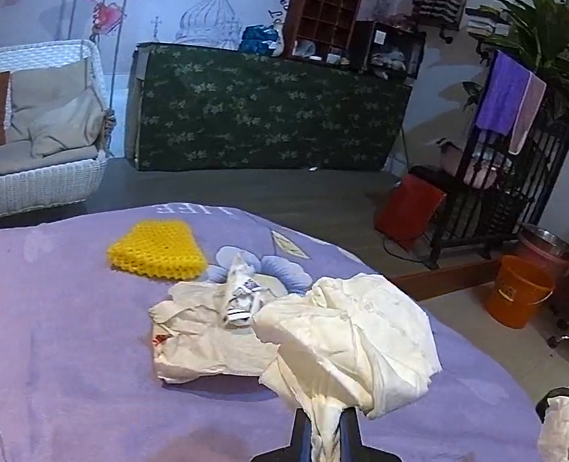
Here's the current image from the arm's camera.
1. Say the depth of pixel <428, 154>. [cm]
284.6
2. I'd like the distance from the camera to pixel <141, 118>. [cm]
211.0
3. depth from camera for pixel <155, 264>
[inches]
14.8
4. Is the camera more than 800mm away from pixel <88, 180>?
yes
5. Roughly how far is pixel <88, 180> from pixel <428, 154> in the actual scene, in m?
2.352
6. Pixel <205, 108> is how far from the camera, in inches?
88.5
